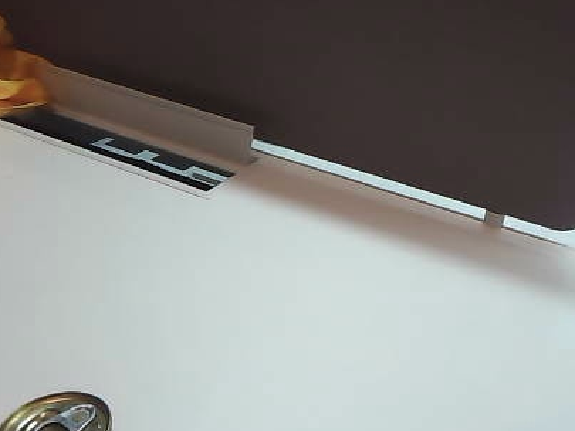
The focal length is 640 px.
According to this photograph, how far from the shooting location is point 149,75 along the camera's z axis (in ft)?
2.991

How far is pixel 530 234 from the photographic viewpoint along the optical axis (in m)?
0.745

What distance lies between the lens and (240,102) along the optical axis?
33.70 inches

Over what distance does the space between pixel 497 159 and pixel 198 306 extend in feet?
1.204

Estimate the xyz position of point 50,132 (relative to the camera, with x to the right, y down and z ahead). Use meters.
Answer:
(-0.316, -0.110, 0.907)

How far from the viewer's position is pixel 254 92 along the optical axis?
2.747 feet

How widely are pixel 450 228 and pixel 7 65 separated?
689 mm

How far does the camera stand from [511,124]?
2.241ft

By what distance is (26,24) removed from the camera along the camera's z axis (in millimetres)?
981

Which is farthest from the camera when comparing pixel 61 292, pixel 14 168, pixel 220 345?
pixel 14 168

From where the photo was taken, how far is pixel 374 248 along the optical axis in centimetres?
69.8

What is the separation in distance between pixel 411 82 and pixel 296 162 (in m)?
0.218

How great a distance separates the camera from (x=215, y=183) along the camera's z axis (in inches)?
31.90

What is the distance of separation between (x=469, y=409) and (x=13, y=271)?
1.413 ft

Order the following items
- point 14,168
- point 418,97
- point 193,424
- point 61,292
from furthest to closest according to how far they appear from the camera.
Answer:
1. point 14,168
2. point 418,97
3. point 61,292
4. point 193,424

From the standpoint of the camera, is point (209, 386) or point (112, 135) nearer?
point (209, 386)

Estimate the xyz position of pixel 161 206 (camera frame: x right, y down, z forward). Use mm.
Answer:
(-143, -10, 752)

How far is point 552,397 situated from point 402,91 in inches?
14.76

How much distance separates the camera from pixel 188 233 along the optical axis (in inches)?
27.65

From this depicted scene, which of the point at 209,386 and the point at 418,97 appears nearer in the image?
the point at 209,386

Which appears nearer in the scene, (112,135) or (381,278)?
(381,278)

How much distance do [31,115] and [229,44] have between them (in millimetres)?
325

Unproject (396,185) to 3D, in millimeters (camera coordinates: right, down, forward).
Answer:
(143, -40, 839)
